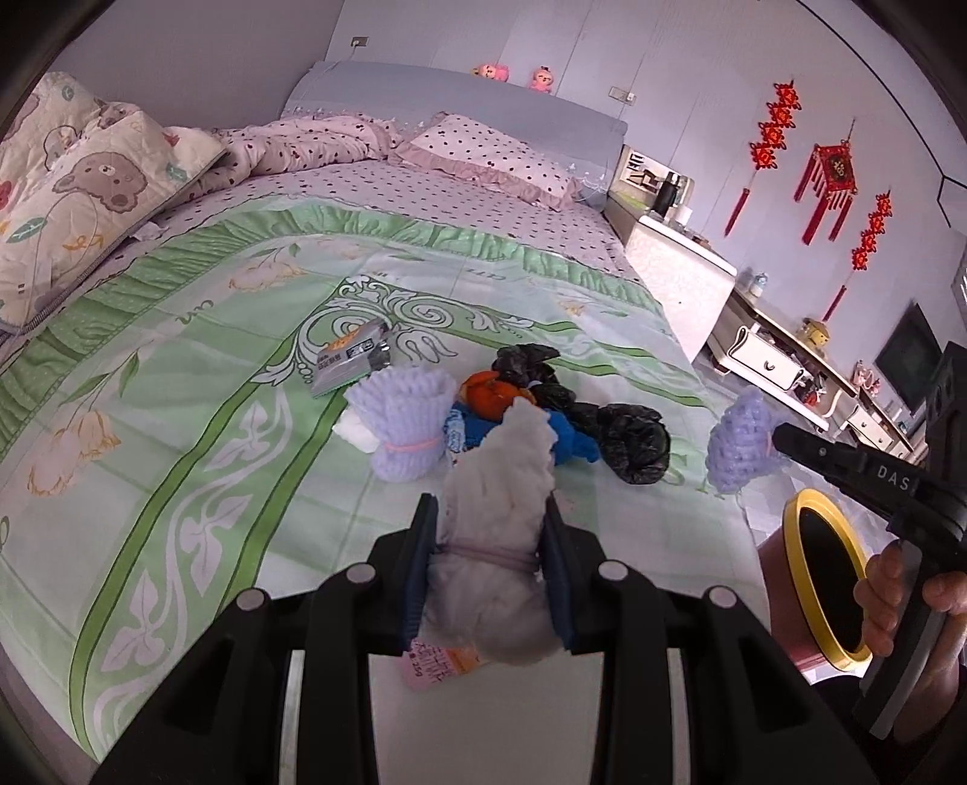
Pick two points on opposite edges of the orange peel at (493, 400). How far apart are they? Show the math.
Real span ≈ 3.9 cm
Opposite edges: (483, 418), (506, 381)
Span in the image = √((506 − 483)² + (418 − 381)²) = 44 px
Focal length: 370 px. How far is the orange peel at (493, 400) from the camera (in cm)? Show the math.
Depth = focal length × real span / span in the image = 370 × 3.9 / 44 = 32.8 cm
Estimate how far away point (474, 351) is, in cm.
41.7
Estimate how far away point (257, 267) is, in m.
0.438
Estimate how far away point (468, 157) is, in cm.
133.9
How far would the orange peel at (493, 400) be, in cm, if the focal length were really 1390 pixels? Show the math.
Depth = focal length × real span / span in the image = 1390 × 3.9 / 44 = 123.2 cm
